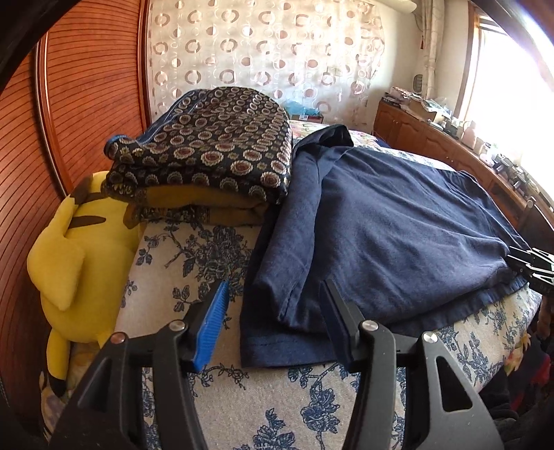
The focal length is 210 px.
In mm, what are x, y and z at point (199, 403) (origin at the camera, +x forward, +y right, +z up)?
(86, -43, -100)

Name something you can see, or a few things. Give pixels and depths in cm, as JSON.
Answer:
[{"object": "floral bedspread", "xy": [215, 398], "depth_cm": 9.0}]

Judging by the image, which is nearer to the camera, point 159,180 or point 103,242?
point 159,180

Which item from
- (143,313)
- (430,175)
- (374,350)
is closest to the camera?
(374,350)

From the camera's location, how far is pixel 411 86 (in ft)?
5.159

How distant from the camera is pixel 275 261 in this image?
5.05 inches

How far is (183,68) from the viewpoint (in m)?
1.339

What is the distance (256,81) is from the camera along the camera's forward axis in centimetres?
156.8

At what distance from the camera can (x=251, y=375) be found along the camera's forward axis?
0.104 m

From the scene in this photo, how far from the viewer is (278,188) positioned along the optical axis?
6.06 inches

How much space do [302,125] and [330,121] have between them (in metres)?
0.843

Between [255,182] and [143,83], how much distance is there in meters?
1.142

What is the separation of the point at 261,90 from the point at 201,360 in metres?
2.048

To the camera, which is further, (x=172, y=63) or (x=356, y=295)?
(x=172, y=63)

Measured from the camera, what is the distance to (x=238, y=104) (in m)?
0.291

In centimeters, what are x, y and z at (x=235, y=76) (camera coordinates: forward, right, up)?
(149.7, -34.2, 135.3)

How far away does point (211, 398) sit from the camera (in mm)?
90
